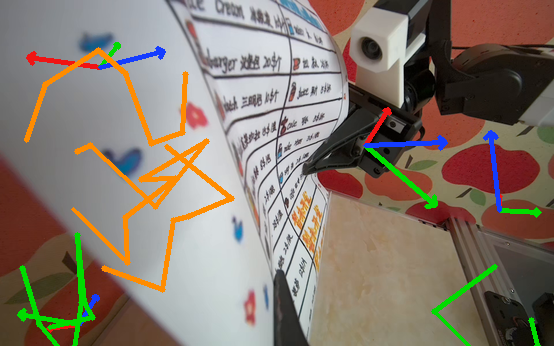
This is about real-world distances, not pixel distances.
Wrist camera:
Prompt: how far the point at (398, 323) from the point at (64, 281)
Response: 24.1 inches

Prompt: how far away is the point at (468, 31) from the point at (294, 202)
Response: 20.4 inches

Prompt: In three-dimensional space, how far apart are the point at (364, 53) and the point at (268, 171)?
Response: 4.3 inches

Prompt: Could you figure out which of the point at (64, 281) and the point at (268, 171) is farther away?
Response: the point at (64, 281)

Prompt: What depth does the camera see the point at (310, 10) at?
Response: 4.7 inches

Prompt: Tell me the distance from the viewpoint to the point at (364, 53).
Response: 5.6 inches

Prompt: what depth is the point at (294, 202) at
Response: 6.1 inches

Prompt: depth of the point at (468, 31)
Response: 15.1 inches

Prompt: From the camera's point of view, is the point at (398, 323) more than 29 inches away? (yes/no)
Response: no

